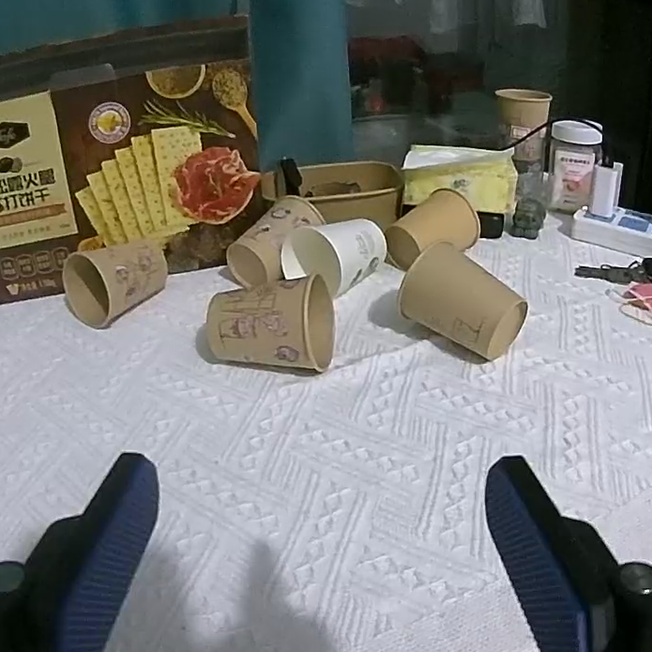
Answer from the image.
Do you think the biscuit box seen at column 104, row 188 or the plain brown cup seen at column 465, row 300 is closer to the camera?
It's the plain brown cup.
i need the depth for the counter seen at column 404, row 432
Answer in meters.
0.375 m.
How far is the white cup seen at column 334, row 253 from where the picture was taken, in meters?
0.491 m.
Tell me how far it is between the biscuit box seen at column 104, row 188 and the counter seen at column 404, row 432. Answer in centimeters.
About 37.3 cm, straight-line.
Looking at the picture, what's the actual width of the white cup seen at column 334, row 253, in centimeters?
6.4 cm, roughly.
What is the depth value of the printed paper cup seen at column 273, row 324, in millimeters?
407 mm from the camera.
